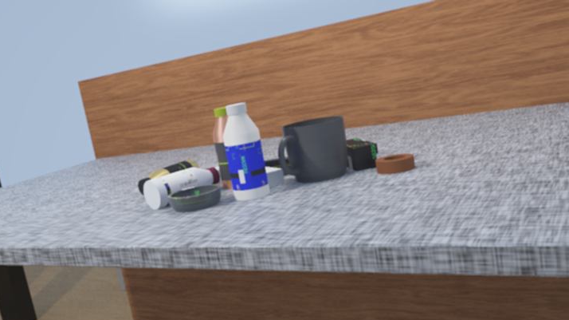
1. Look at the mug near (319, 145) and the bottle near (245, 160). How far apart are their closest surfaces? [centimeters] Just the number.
2.2
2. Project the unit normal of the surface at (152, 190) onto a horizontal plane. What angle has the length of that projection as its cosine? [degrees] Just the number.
1
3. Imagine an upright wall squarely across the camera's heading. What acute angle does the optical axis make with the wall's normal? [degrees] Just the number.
9
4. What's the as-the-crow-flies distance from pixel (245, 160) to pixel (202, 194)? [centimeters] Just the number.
8.1
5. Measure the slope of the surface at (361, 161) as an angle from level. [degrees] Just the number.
90
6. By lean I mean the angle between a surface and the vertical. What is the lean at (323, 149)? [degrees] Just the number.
4
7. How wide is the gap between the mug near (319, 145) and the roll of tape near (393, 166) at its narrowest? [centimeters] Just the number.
4.8
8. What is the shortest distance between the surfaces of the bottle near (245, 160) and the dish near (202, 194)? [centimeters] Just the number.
1.8
